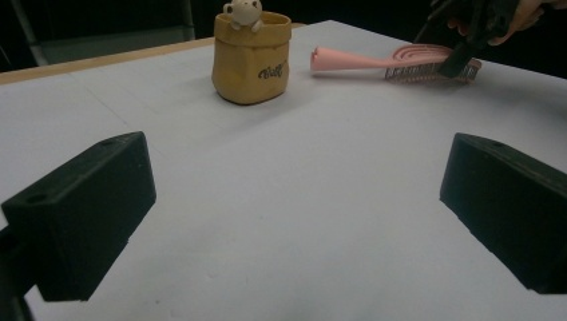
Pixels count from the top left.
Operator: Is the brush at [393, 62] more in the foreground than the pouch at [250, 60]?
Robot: No.
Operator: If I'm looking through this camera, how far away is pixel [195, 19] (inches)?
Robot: 66.4 in.
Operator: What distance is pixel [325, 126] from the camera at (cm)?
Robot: 28.3 cm.
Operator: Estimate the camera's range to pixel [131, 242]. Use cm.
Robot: 16.3 cm.
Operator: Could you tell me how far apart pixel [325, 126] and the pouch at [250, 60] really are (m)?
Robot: 0.096 m.
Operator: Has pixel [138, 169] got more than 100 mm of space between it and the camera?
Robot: No.
